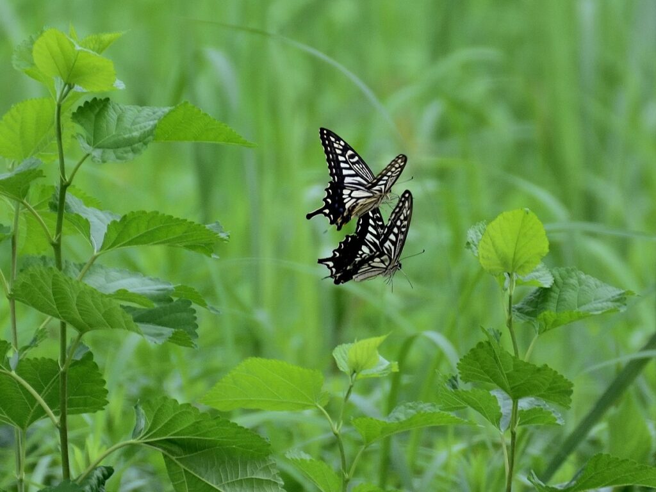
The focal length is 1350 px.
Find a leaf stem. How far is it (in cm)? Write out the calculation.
Location: (104, 457)
Edges: (75, 479), (132, 439)
Size in pixels = √((132 − 75)² + (479 − 439)²) = 70 px
Physical size ≈ 4.0 cm
Distance = focal length × physical size / size in pixels = 1350 × 4.0 / 70 = 77.1 cm
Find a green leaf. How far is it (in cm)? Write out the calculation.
Location: (70, 301)
Edges: (16, 278), (138, 328)
Size in pixels = √((138 − 16)² + (328 − 278)²) = 132 px
Physical size ≈ 6.9 cm
Distance = focal length × physical size / size in pixels = 1350 × 6.9 / 132 = 70.6 cm
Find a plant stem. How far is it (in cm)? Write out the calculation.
Location: (59, 264)
Edges: (62, 90), (65, 477)
Size in pixels = √((65 − 62)² + (477 − 90)²) = 387 px
Physical size ≈ 21.6 cm
Distance = focal length × physical size / size in pixels = 1350 × 21.6 / 387 = 75.3 cm
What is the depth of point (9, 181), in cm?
72.8
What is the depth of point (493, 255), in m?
0.742
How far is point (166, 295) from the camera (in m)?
0.754
